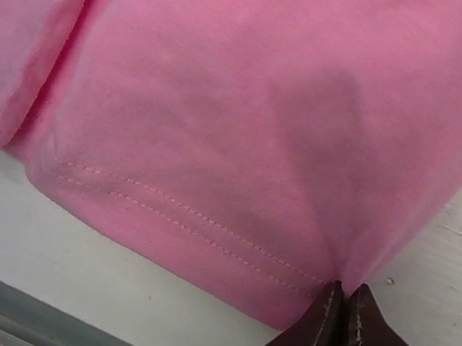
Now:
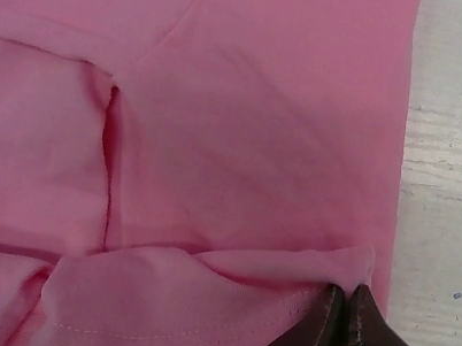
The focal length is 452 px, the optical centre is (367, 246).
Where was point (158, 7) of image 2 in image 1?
out of view
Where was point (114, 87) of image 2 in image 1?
out of view
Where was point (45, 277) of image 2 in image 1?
out of view
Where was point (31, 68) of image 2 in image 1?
out of view
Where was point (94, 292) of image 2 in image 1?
out of view
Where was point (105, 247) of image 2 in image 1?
out of view
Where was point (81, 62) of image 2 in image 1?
out of view
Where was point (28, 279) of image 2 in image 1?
out of view
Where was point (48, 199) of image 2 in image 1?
out of view
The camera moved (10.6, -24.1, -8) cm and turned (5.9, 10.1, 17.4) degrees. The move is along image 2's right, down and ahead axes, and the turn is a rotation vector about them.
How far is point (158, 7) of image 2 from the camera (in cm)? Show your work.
Match in image 1: out of view, so can't triangulate
Depth by eye ≈ 15.8 cm
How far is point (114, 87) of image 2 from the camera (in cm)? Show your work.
Match in image 1: out of view, so can't triangulate
Depth by eye ≈ 16.5 cm
